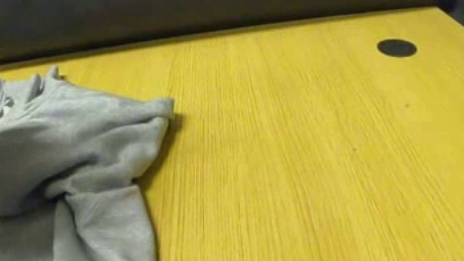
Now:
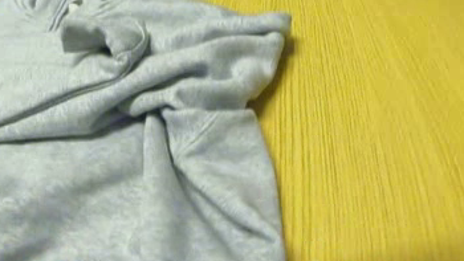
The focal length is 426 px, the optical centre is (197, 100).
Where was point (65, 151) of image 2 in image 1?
[2, 229]
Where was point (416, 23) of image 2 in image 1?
[294, 78]
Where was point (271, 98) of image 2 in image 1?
[155, 172]
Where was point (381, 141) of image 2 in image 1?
[243, 194]
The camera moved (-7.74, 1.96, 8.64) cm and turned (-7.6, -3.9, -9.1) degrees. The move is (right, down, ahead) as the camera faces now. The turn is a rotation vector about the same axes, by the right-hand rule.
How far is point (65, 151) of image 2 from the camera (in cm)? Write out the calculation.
In image 1: (2, 229)
Lens distortion: too large to triangulate
Estimated depth ≈ 29.7 cm
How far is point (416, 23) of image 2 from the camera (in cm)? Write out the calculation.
In image 1: (294, 78)
Lens distortion: too large to triangulate
Estimated depth ≈ 42.2 cm
